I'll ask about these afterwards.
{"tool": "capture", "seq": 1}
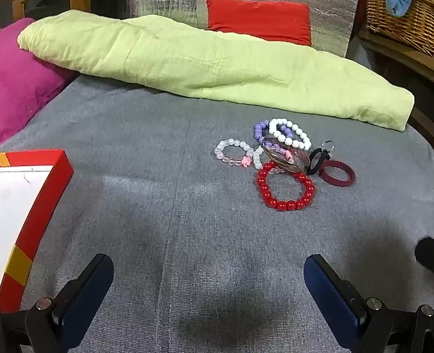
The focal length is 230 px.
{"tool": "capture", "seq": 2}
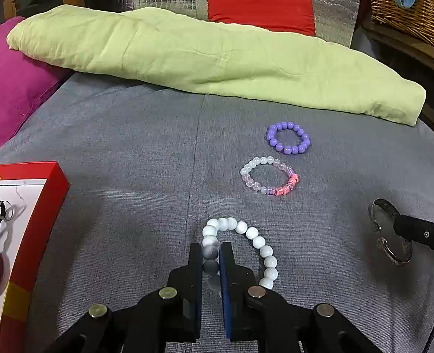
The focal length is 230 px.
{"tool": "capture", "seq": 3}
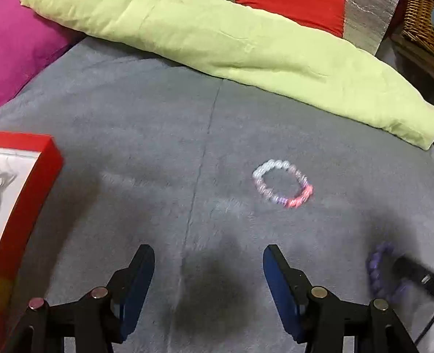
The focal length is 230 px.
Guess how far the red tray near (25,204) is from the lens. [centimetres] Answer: 11.3cm
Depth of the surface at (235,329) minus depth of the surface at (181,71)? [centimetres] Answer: -19.4cm
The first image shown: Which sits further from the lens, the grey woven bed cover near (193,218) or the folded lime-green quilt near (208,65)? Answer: the folded lime-green quilt
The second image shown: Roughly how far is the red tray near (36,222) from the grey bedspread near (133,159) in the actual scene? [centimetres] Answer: 12.0cm
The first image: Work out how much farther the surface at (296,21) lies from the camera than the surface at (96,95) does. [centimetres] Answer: 31.5cm
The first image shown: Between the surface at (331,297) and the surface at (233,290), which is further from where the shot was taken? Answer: the surface at (233,290)
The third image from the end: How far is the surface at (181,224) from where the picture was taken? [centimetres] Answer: 18.5cm
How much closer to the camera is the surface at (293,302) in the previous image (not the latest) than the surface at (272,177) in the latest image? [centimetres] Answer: 7.3cm
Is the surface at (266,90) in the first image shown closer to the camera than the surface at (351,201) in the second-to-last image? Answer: no
